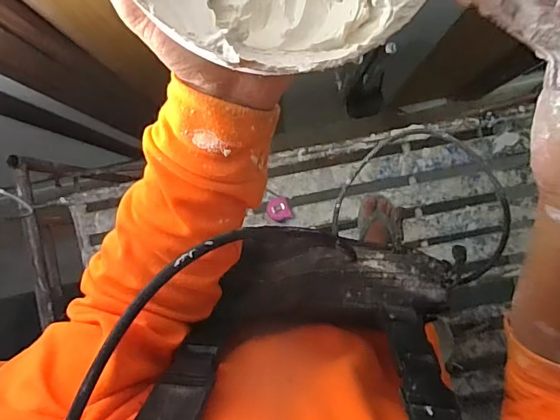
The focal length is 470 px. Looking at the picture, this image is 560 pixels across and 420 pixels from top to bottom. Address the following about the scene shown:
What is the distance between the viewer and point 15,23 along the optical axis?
92.4 centimetres

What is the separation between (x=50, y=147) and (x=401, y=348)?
1545 mm

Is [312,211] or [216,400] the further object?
[312,211]

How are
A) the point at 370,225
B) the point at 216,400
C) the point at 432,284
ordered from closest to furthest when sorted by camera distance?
the point at 216,400, the point at 432,284, the point at 370,225

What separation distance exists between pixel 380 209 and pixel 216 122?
3.596 ft

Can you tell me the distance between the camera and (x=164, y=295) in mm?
343

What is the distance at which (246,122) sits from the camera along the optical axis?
28.2 centimetres

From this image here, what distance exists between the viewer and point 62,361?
292 millimetres

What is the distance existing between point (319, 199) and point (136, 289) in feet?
3.476

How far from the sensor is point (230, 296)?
17.26 inches

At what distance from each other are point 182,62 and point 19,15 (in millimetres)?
848

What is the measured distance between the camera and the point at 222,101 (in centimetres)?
27.3

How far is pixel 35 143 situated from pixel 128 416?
1490 millimetres

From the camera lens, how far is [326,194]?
1361 mm

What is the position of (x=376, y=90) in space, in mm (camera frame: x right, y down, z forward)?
(440, -546, 2122)

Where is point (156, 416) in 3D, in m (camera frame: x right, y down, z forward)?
(-0.074, 0.123, 0.278)

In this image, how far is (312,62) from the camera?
0.218 m

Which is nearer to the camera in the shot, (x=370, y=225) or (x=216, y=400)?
(x=216, y=400)

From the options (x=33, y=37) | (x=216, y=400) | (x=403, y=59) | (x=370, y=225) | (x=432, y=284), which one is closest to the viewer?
(x=216, y=400)

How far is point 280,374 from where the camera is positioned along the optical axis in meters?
0.359

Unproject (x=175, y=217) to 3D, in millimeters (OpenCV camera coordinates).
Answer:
(-70, 5, 313)

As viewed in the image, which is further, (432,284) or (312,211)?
(312,211)

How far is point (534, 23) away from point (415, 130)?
1.169m
